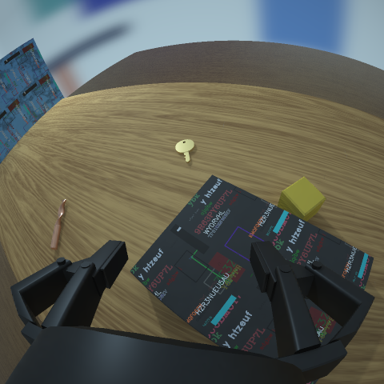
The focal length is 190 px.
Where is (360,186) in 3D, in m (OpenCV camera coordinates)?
(0.201, -0.006, 0.167)

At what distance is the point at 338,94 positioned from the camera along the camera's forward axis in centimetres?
148.2

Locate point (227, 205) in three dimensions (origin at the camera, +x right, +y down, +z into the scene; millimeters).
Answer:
(31, 12, 165)

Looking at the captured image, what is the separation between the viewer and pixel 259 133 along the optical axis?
0.25 metres

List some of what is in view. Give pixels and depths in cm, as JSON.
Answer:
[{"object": "key", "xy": [185, 148], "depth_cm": 25.5}, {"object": "book", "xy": [222, 273], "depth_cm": 13.2}, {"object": "cube", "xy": [301, 199], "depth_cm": 14.6}]

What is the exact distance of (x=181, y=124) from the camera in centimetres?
29.8

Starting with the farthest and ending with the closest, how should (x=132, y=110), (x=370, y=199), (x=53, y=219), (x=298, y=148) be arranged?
(x=132, y=110) → (x=53, y=219) → (x=298, y=148) → (x=370, y=199)

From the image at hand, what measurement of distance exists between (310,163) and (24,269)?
0.43 metres

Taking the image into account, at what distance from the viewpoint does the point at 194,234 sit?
15.6 centimetres

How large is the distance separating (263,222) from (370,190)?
15.8cm

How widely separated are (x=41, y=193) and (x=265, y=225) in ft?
1.24

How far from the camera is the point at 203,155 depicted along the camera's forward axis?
24.5 cm

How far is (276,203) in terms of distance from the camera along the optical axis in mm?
184

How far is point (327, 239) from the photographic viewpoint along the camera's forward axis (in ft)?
0.41

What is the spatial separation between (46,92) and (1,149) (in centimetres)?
31.8

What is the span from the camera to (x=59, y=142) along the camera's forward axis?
15.35 inches

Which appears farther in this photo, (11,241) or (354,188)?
(11,241)

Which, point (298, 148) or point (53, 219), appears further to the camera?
point (53, 219)
